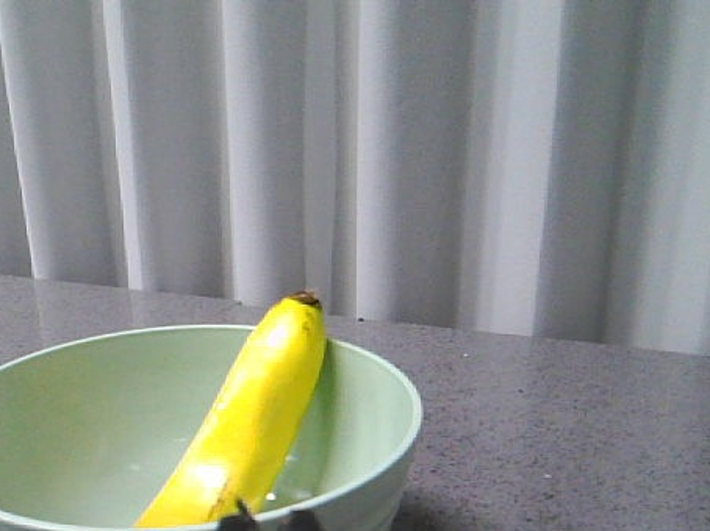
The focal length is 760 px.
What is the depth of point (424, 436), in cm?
49.0
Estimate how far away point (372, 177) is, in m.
0.695
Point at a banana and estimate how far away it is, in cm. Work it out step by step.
Pixel: (229, 467)
Edges: (213, 403), (288, 448)
Size in pixels = √((288 − 213)² + (448 − 403)²) = 87 px
Actual size ≈ 4.0 cm
Depth = focal length × actual size / size in pixels = 760 × 4.0 / 87 = 34.9 cm
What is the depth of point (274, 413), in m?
0.346
